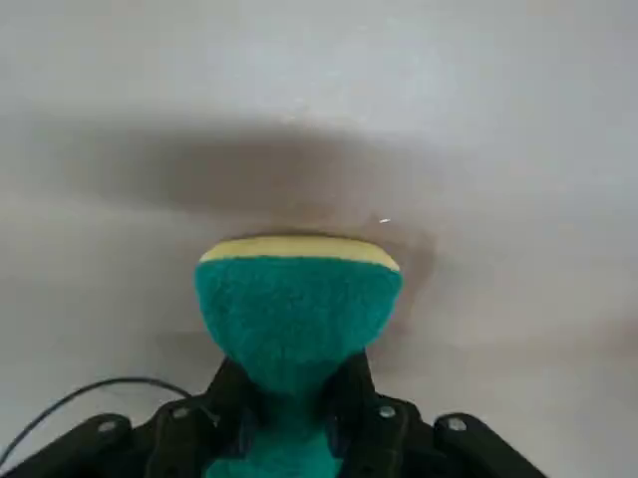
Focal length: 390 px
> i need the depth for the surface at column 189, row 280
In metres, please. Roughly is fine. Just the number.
0.17
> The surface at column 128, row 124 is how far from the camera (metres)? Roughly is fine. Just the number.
0.15
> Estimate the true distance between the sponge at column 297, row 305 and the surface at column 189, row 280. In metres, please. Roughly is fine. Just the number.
0.07
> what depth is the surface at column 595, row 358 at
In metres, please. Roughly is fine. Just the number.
0.19
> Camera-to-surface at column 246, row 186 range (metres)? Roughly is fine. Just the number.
0.16
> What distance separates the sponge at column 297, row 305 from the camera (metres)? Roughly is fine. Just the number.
0.12
